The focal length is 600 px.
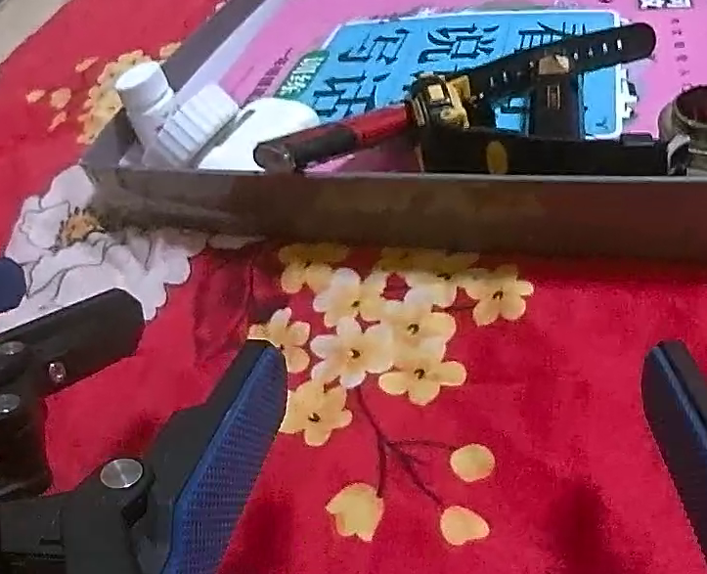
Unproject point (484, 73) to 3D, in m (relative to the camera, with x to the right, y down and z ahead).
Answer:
(0.054, -0.089, 0.236)

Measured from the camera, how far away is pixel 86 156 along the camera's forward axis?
27.0 centimetres

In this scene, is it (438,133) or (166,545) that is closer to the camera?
(166,545)

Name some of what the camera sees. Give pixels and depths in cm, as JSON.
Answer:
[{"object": "red lighter", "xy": [344, 142], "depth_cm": 21.5}, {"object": "white pill bottle", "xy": [144, 105], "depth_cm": 27.1}, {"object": "grey cardboard tray", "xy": [531, 217], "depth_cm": 19.0}, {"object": "black-and-yellow watch", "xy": [531, 114], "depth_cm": 21.1}]

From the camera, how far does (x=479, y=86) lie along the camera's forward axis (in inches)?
9.23

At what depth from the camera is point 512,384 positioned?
0.179 m

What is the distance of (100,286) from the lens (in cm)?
26.0

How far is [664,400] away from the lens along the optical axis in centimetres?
9.9

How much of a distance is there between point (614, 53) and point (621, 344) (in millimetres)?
151

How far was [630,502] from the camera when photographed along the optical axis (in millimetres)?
143

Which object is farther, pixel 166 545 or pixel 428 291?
pixel 428 291

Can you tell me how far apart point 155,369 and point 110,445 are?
3.6 centimetres

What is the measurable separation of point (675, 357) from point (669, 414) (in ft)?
0.037

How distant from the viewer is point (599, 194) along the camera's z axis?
171 millimetres

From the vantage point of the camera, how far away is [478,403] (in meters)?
0.180

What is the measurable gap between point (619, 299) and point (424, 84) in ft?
0.332

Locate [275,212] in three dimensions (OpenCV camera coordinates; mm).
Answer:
(-31, -28, 235)

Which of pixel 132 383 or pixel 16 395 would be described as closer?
pixel 16 395
